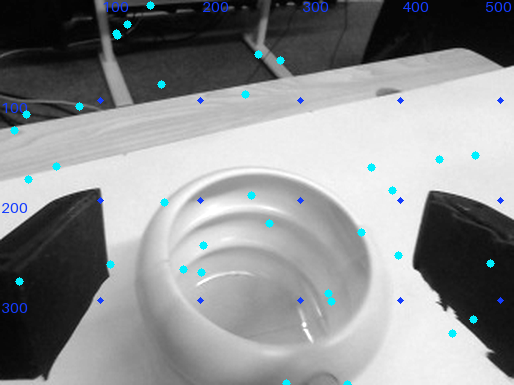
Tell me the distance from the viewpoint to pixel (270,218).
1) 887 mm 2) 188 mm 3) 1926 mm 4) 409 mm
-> 2) 188 mm
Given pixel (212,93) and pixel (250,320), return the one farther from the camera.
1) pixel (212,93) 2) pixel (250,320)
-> 1) pixel (212,93)
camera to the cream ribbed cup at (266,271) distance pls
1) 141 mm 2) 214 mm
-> 2) 214 mm
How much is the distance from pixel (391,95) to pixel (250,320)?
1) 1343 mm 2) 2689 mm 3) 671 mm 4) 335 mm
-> 4) 335 mm
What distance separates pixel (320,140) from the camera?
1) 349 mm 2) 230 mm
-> 1) 349 mm
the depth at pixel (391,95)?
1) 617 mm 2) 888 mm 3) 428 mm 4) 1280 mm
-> 3) 428 mm
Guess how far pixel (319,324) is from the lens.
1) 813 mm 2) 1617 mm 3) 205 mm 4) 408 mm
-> 3) 205 mm
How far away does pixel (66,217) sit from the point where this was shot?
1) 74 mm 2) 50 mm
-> 1) 74 mm
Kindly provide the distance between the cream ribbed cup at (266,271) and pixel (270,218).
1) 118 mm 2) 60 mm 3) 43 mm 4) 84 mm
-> 3) 43 mm
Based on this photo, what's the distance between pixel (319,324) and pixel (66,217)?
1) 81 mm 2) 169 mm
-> 2) 169 mm
